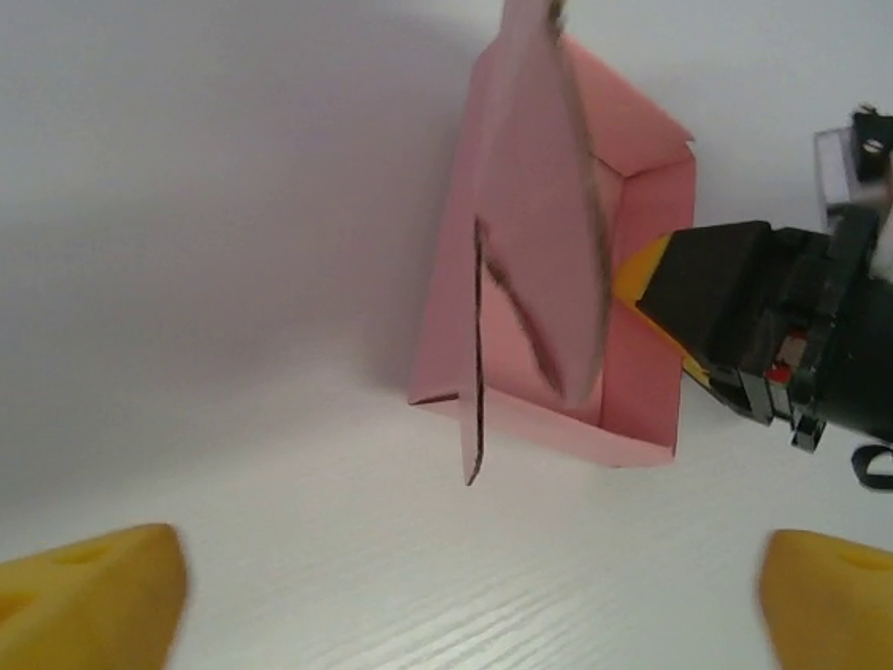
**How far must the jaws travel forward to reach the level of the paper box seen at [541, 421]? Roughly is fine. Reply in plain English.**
To be level with the paper box seen at [541, 421], the gripper must still advance 12 cm.

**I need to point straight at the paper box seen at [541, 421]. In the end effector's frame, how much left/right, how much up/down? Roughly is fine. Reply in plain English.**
The alignment correction needed for the paper box seen at [541, 421] in the end effector's frame is 2 cm right and 6 cm down.

